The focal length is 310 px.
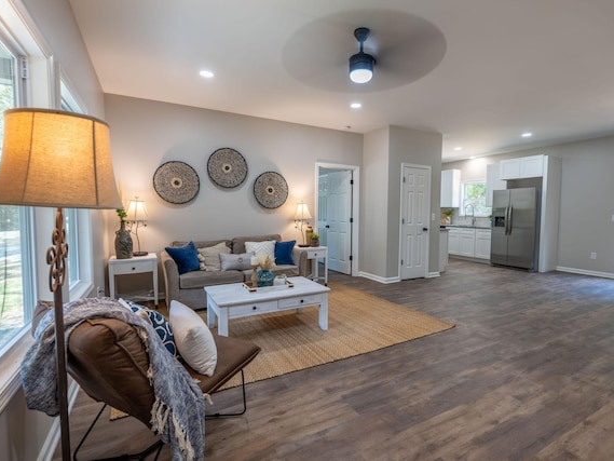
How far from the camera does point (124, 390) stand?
3.90 ft

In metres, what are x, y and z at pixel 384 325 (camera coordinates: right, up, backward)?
(0.85, -1.03, -3.31)

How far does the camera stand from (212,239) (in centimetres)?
462

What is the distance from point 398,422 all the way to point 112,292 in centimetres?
321

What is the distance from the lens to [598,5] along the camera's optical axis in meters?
2.04

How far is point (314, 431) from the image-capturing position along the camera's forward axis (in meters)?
1.76

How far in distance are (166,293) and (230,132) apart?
2.45 metres

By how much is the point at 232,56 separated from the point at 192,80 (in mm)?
811

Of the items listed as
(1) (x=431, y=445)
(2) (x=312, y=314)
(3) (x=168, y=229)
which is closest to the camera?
(1) (x=431, y=445)

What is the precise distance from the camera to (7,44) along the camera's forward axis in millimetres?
1534

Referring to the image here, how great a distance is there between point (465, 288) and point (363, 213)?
215 cm

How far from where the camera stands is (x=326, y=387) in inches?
86.5

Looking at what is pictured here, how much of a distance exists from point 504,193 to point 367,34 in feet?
18.4

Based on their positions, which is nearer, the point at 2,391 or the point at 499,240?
the point at 2,391

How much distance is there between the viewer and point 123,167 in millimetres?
4100

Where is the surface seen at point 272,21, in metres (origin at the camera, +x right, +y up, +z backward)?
(-0.26, 1.61, -2.38)

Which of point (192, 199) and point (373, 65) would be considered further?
point (192, 199)

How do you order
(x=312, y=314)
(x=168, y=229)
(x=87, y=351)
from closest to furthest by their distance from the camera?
(x=87, y=351) < (x=312, y=314) < (x=168, y=229)

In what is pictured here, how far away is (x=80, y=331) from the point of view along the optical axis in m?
1.11

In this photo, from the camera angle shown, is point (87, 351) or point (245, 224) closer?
point (87, 351)

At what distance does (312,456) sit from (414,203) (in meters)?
4.60

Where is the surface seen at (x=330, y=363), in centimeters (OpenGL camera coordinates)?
(20, -110, -253)

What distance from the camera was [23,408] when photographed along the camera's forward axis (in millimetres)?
1361
